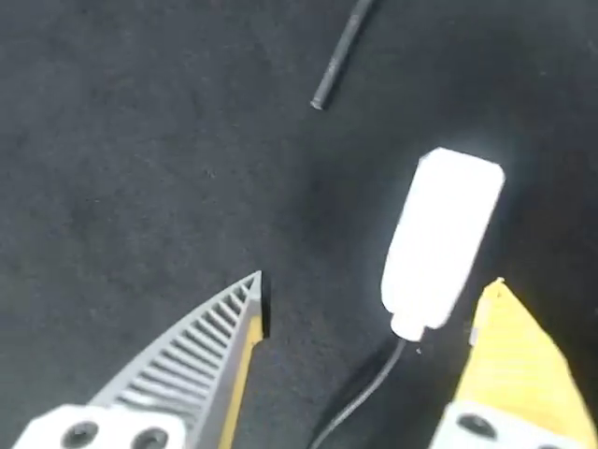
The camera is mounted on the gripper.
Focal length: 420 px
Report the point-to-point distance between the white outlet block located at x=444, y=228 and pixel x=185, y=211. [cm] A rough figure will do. The actual distance between the white outlet block located at x=444, y=228 and pixel x=185, y=211 is close to 9 centimetres.
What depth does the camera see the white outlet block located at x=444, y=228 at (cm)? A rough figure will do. The white outlet block located at x=444, y=228 appears at a camera distance of 12 centimetres.
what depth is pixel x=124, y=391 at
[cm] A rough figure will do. Measured from the camera, pixel x=124, y=391 is 8 centimetres away.
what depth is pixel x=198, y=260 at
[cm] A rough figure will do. The camera is separated from pixel x=198, y=260 by 16 centimetres.
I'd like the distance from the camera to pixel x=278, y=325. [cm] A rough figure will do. Pixel x=278, y=325 is at a depth of 16 centimetres.
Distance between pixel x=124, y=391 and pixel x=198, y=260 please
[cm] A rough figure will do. Pixel x=124, y=391 and pixel x=198, y=260 are 8 centimetres apart.
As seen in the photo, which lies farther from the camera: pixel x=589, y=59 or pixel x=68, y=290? As for pixel x=589, y=59 and pixel x=68, y=290, the farther away is pixel x=68, y=290.
